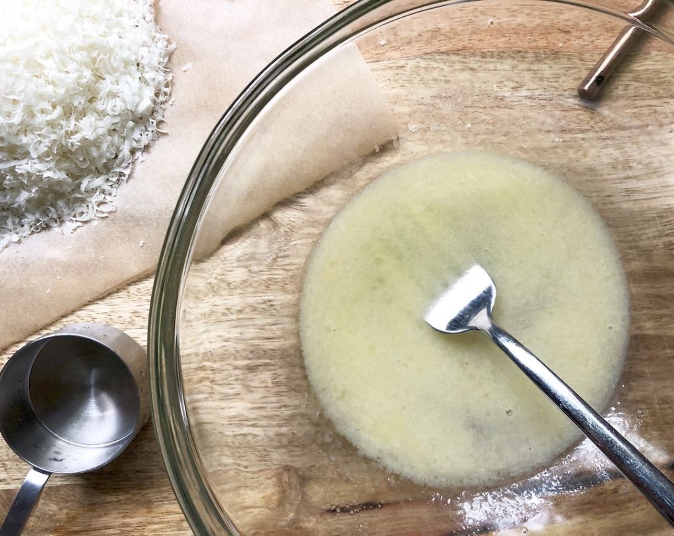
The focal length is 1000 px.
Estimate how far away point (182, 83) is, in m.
0.373
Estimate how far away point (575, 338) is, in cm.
34.7
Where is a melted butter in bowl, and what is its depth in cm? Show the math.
Position in the image: (465, 373)
Opposite edges: (371, 456), (554, 179)
Apparent size = √((554 - 371)² + (456 - 179)²) = 332 px
Actual size ≈ 11.6 cm
Distance from the camera = focal length × actual size / apparent size = 1000 × 11.6 / 332 = 34.9 cm
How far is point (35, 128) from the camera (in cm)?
36.0
